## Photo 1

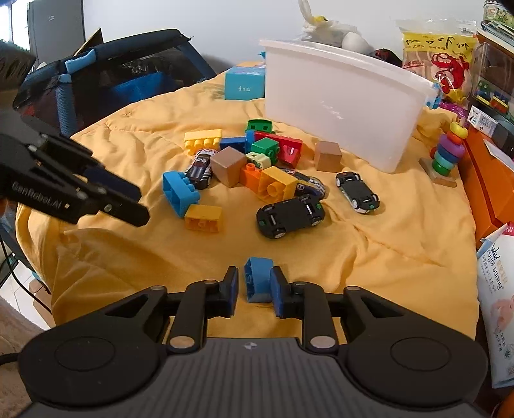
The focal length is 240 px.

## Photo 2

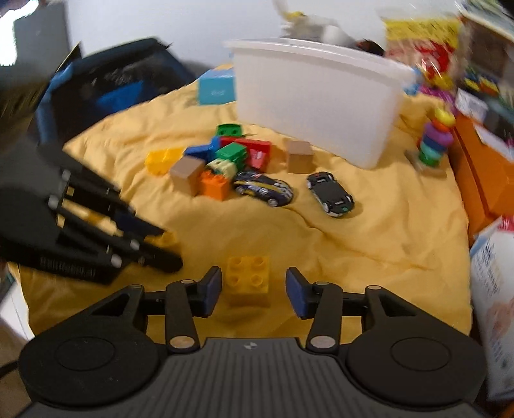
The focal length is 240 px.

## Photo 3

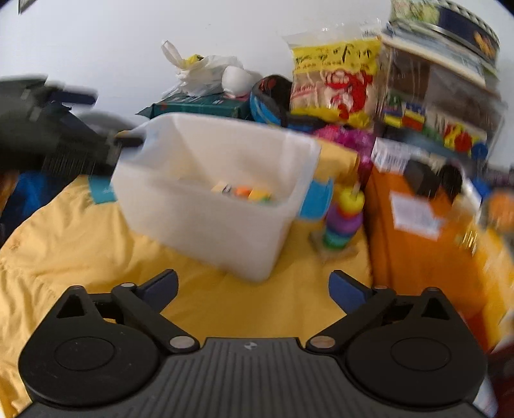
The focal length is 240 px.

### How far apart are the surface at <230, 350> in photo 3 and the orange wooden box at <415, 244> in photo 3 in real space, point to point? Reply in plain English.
A string stretched from the surface at <230, 350> in photo 3 to the orange wooden box at <415, 244> in photo 3 would measure 273 mm.

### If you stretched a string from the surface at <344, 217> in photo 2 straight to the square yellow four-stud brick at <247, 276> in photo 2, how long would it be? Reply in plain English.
The surface at <344, 217> in photo 2 and the square yellow four-stud brick at <247, 276> in photo 2 are 119 mm apart.

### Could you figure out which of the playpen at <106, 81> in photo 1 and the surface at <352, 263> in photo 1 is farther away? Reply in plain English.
Measured from the camera, the farther of the playpen at <106, 81> in photo 1 and the surface at <352, 263> in photo 1 is the playpen at <106, 81> in photo 1.

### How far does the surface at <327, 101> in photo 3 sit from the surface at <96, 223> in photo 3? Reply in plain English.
Straight-line distance, the surface at <96, 223> in photo 3 to the surface at <327, 101> in photo 3: 530 mm.

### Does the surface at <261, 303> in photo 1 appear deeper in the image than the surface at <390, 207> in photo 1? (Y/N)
N

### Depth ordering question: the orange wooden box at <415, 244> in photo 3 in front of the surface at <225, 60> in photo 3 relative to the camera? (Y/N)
Y

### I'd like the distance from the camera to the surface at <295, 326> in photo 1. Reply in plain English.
Looking through the camera, the surface at <295, 326> in photo 1 is about 154 mm away.

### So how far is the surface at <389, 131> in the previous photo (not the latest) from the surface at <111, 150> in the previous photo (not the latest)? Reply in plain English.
Going straight from the surface at <389, 131> in the previous photo (not the latest) to the surface at <111, 150> in the previous photo (not the latest) covers 405 mm.

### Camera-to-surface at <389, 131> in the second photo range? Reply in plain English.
The surface at <389, 131> in the second photo lies at roughly 250 mm from the camera.

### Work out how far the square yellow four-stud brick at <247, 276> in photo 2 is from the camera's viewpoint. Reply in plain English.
The distance between the camera and the square yellow four-stud brick at <247, 276> in photo 2 comes out to 165 mm.

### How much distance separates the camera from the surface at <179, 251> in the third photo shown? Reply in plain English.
The distance from the camera to the surface at <179, 251> in the third photo shown is 326 mm.

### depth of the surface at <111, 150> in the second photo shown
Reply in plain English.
The distance from the camera to the surface at <111, 150> in the second photo shown is 323 mm.

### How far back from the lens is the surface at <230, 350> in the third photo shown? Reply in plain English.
Seen from the camera, the surface at <230, 350> in the third photo shown lies at a depth of 54 mm.

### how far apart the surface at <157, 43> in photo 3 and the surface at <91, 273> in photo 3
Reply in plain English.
The distance of the surface at <157, 43> in photo 3 from the surface at <91, 273> in photo 3 is about 775 mm.

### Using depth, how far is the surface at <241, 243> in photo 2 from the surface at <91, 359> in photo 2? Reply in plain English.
The distance from the surface at <241, 243> in photo 2 to the surface at <91, 359> in photo 2 is 169 mm.

